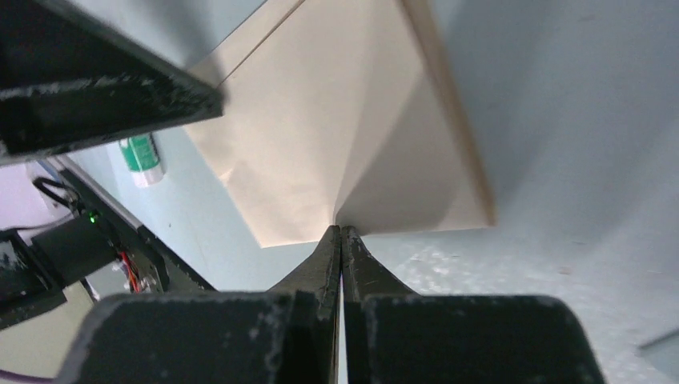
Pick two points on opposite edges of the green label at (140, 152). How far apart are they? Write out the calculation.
True size: about 1.9 cm
Opposite edges: (125, 158), (154, 147)
Size in pixels = sqrt((154 - 125)^2 + (158 - 147)^2) = 31 px
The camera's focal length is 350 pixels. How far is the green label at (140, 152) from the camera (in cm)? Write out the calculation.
Distance from the camera = focal length * true size / size in pixels = 350 * 1.9 / 31 = 21.5 cm
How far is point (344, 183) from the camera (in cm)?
13.8
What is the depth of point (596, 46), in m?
0.075
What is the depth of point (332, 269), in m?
0.095
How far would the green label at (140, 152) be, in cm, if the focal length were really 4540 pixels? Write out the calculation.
Distance from the camera = focal length * true size / size in pixels = 4540 * 1.9 / 31 = 278.3 cm
